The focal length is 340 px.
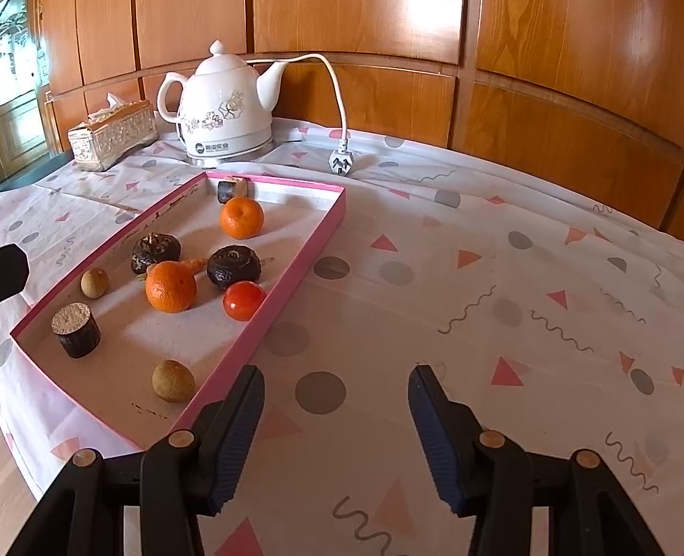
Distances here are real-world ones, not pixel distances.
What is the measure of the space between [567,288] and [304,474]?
0.964 ft

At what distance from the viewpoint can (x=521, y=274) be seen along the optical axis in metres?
0.304

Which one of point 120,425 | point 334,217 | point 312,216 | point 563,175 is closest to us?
point 120,425

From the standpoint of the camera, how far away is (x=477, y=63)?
38.6cm

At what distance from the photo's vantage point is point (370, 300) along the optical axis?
0.265 m

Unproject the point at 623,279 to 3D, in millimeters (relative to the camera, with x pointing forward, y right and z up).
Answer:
(297, 324, -1)

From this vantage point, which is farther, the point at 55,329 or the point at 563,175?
the point at 563,175

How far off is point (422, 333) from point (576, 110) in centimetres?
40.2

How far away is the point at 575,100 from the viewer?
0.348 m

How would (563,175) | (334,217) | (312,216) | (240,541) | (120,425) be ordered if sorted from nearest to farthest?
(240,541) < (120,425) < (334,217) < (312,216) < (563,175)

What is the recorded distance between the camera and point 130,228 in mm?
293

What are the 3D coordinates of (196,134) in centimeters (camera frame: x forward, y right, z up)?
(45.0, -21.6, 21.6)

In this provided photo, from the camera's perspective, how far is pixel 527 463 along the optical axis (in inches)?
2.50

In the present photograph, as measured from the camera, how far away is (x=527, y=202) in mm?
399

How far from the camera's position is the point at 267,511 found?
14.1cm

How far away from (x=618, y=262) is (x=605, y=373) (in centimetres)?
17.5

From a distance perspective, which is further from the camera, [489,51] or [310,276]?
[489,51]

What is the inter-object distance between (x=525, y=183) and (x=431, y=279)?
0.889 feet

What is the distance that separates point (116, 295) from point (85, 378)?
3.49 inches

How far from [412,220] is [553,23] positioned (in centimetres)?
35.3

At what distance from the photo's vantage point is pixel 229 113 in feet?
1.425

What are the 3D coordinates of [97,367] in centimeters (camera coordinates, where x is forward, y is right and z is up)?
(19.5, -17.5, -6.4)

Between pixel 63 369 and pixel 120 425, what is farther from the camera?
pixel 63 369
